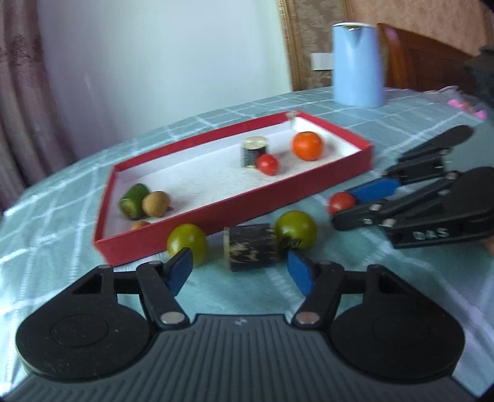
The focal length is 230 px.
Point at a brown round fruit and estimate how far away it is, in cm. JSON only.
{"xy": [156, 203], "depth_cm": 22.8}
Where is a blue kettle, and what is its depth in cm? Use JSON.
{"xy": [357, 66], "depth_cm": 46.1}
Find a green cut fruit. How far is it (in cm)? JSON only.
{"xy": [131, 203], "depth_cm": 23.2}
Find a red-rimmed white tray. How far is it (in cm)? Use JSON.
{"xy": [213, 193], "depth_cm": 26.3}
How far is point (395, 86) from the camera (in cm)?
101.3
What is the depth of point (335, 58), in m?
0.505
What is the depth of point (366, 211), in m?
0.155
